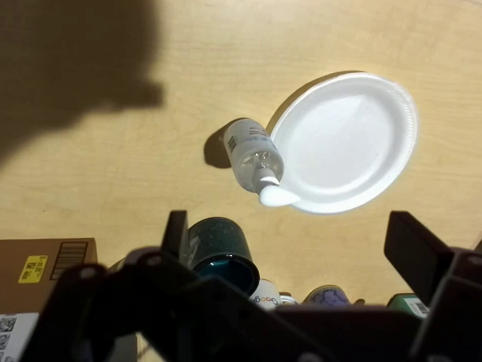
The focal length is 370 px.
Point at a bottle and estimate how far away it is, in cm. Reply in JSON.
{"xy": [252, 152], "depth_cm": 41.0}
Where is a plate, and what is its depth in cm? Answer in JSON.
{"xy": [344, 132], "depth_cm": 52.0}
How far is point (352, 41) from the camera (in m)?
0.458
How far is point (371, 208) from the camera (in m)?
0.605
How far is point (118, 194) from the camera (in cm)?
52.2
